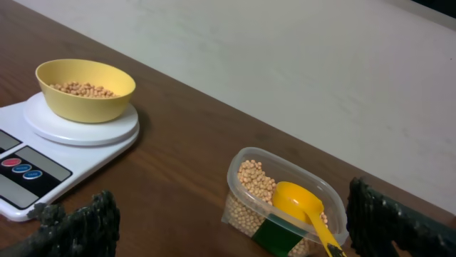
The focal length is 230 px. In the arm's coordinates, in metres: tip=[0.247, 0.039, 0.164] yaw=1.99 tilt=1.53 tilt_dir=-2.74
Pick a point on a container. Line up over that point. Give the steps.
Container: pixel (281, 170)
Going straight down, the gripper lands: below the picture
Offset right in the picture ≈ 0.129 m
Offset up in the picture ≈ 0.213 m
Picture right, in the arm's axes = (cos(yaw), sin(yaw)) = (cos(1.99), sin(1.99)) = (-0.407, 0.913)
Picture up, in the arm's axes = (-sin(yaw), cos(yaw)) = (-0.913, -0.407)
Move = offset right × picture right + offset up × picture up = 0.129 × (-0.407, 0.913) + 0.213 × (-0.913, -0.407) = (-0.247, 0.031) m
Goal = tip + move = (0.247, 0.039) + (-0.247, 0.031) = (0.000, 0.070) m
Distance to move = √((-0.247)² + 0.031²) = 0.249 m
Lined up to begin with (within 0.02 m)? 0.249 ≥ 0.02, so no
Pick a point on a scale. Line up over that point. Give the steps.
Scale: pixel (55, 149)
Going straight down, the gripper lands: below the picture
Offset right in the picture ≈ -0.163 m
Offset up in the picture ≈ 0.161 m
Picture right, in the arm's axes = (cos(yaw), sin(yaw)) = (cos(1.99), sin(1.99)) = (-0.407, 0.913)
Picture up, in the arm's axes = (-sin(yaw), cos(yaw)) = (-0.913, -0.407)
Move = offset right × picture right + offset up × picture up = -0.163 × (-0.407, 0.913) + 0.161 × (-0.913, -0.407) = (-0.081, -0.214) m
Goal = tip + move = (0.247, 0.039) + (-0.081, -0.214) = (0.166, -0.175) m
Distance to move = √((-0.081)² + (-0.214)²) = 0.229 m
Lined up to begin with (within 0.02 m)? 0.229 ≥ 0.02, so no
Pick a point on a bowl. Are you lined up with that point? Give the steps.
Bowl: pixel (81, 109)
Going straight down, the gripper lands: below the picture
Offset right in the picture ≈ -0.155 m
Offset up in the picture ≈ 0.194 m
Picture right, in the arm's axes = (cos(yaw), sin(yaw)) = (cos(1.99), sin(1.99)) = (-0.407, 0.913)
Picture up, in the arm's axes = (-sin(yaw), cos(yaw)) = (-0.913, -0.407)
Move = offset right × picture right + offset up × picture up = -0.155 × (-0.407, 0.913) + 0.194 × (-0.913, -0.407) = (-0.114, -0.220) m
Goal = tip + move = (0.247, 0.039) + (-0.114, -0.220) = (0.133, -0.181) m
Distance to move = √((-0.114)² + (-0.220)²) = 0.248 m
Lined up (within 0.02 m)? 0.248 ≥ 0.02, so no
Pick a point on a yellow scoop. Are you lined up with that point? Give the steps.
Yellow scoop: pixel (293, 200)
Going straight down, the gripper lands: below the picture
Offset right in the picture ≈ 0.126 m
Offset up in the picture ≈ 0.143 m
Picture right, in the arm's axes = (cos(yaw), sin(yaw)) = (cos(1.99), sin(1.99)) = (-0.407, 0.913)
Picture up, in the arm's axes = (-sin(yaw), cos(yaw)) = (-0.913, -0.407)
Move = offset right × picture right + offset up × picture up = 0.126 × (-0.407, 0.913) + 0.143 × (-0.913, -0.407) = (-0.182, 0.057) m
Goal = tip + move = (0.247, 0.039) + (-0.182, 0.057) = (0.065, 0.096) m
Distance to move = √((-0.182)² + 0.057²) = 0.191 m
Lined up (within 0.02 m)? 0.191 ≥ 0.02, so no
